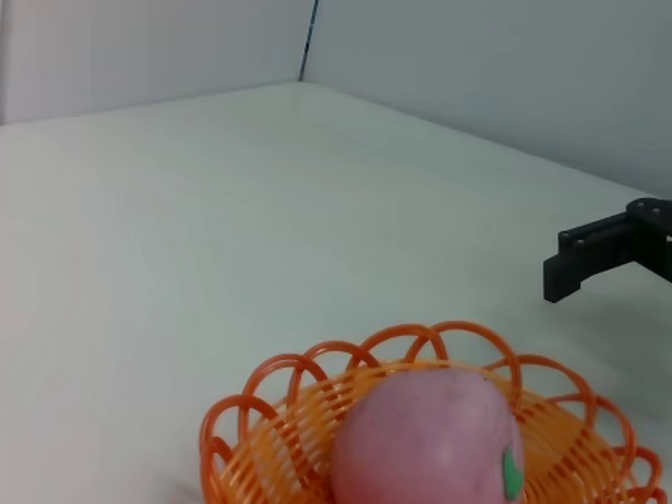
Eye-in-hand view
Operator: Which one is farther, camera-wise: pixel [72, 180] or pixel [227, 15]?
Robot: pixel [227, 15]
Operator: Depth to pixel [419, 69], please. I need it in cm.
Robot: 86.3
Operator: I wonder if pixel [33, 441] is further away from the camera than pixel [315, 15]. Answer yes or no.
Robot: no
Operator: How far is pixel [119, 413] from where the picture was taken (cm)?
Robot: 32.4
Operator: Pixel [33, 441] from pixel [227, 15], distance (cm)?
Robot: 52.3
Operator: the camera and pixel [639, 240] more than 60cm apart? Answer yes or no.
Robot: no
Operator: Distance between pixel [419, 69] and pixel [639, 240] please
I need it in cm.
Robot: 49.2
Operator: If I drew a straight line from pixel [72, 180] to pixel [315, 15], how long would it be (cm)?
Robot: 42.6
